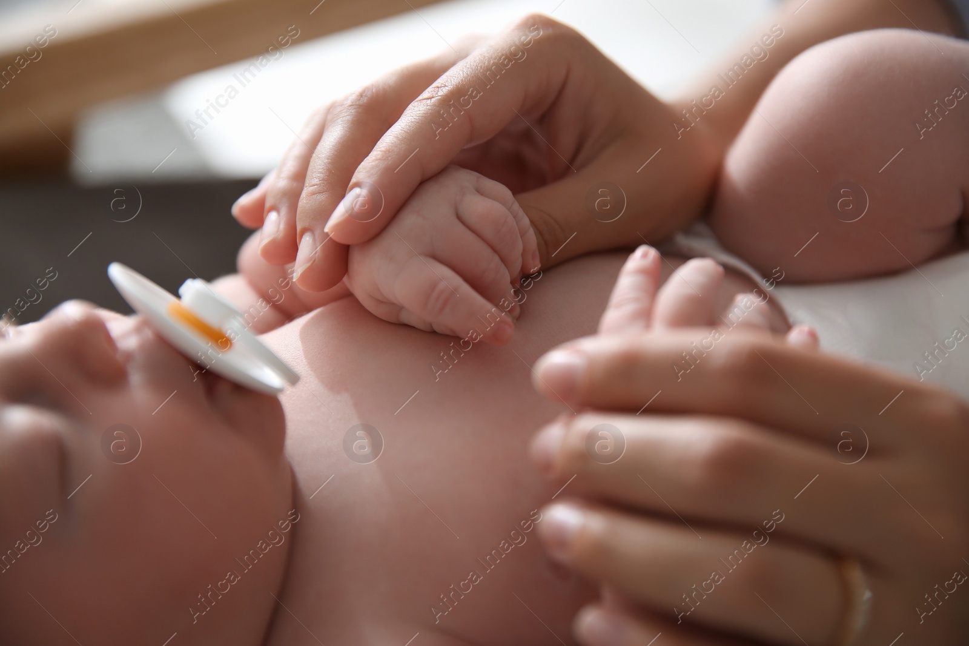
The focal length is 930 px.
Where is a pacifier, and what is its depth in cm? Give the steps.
Position in the image: (205, 330)
Edges: (108, 266), (294, 382)
Size in the image = √((294 - 108)² + (382 - 266)²) = 219 px
Real size ≈ 4.0 cm
Depth = focal length · real size / size in the image = 930 · 4.0 / 219 = 17.0 cm
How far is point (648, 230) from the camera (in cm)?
23.1
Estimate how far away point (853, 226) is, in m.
0.22
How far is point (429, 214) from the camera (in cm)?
18.5
